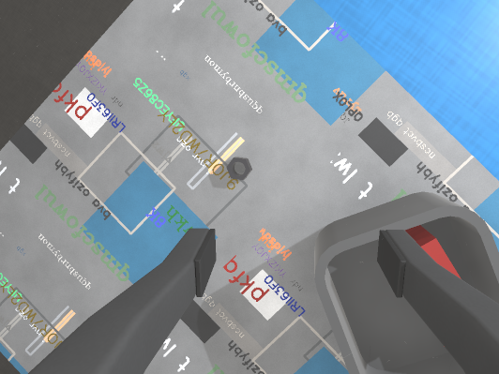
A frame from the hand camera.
Tell me whether the tray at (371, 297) is left or right of the end effector.
A. left
B. right
Answer: B.
How far the fingers are from the nut?
A. 111 mm
B. 237 mm
Answer: A.
To point directly at the tray, which way does the arm need to shift in the wrist camera view, upward or downward?
A. down
B. up
Answer: A.
sideways offset the surface at (301, 187) vs gripper
No need to be exact.
Answer: Right by 8 mm
